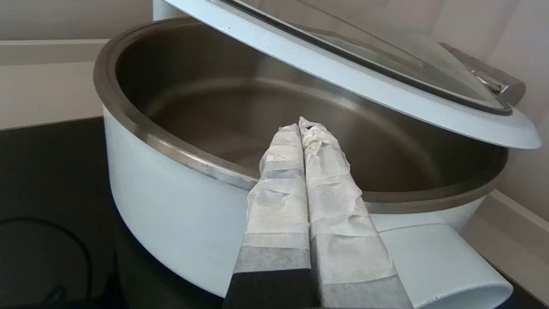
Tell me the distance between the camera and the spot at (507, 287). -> ~17.0 cm
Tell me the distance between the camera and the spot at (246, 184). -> ~16.7 cm
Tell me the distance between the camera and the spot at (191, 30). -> ~37.4 cm
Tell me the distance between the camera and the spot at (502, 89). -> ~31.4 cm
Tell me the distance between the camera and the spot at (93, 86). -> ~43.9 cm
